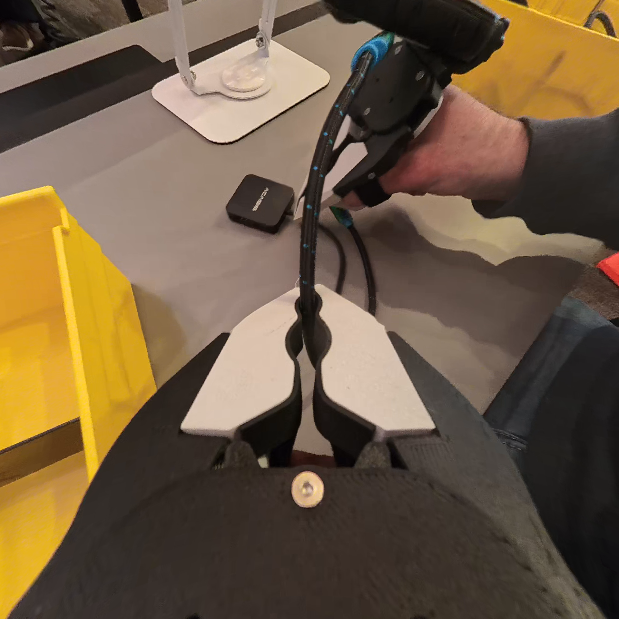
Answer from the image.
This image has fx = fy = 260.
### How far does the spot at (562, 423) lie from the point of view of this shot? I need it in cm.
22.5 cm

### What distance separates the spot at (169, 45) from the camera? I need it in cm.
41.9 cm

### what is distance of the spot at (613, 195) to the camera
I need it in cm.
18.6 cm

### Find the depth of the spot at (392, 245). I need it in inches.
11.2 in

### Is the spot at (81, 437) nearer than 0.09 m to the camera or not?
no

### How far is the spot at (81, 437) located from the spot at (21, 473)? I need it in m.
0.061 m

